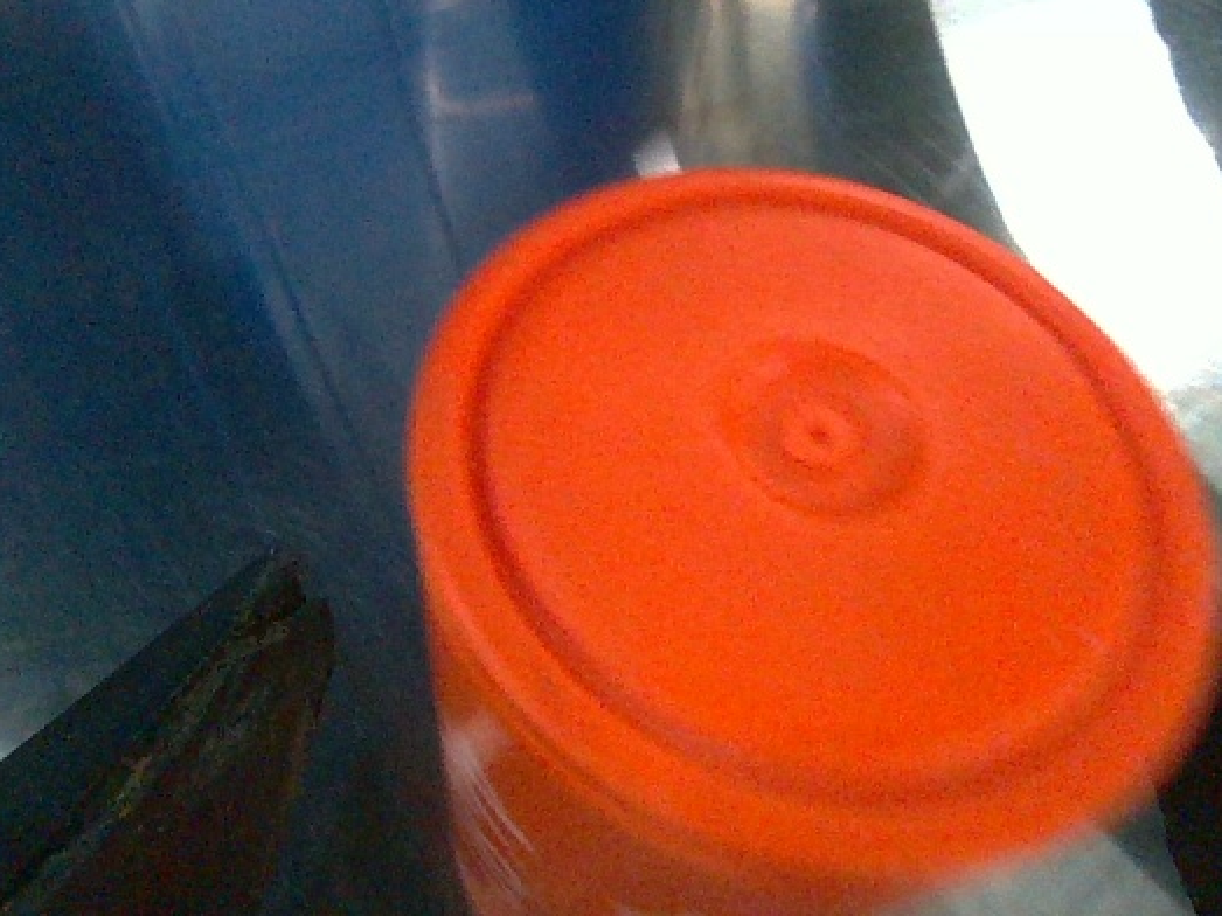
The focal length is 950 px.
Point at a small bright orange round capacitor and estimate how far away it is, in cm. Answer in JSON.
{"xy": [821, 552], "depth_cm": 5.9}
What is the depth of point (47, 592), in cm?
13.8
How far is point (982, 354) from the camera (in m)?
0.065
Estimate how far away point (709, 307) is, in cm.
6.5
